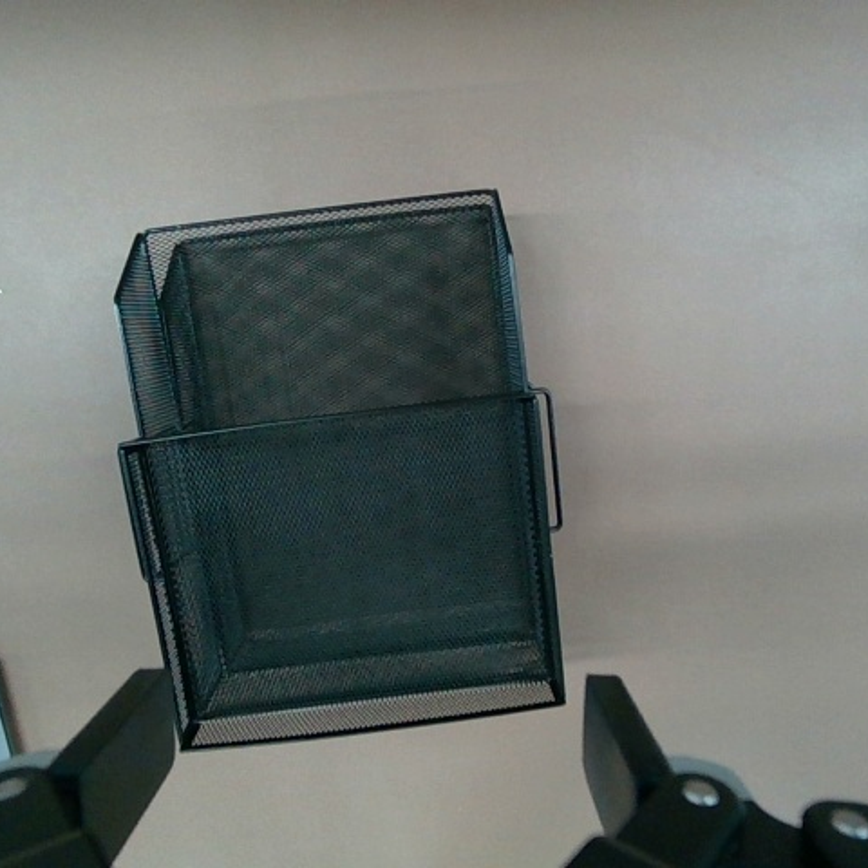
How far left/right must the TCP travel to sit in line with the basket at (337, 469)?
Should be 6.1 cm to the left.
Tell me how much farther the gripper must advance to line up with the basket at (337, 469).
That'd be 40.1 cm.
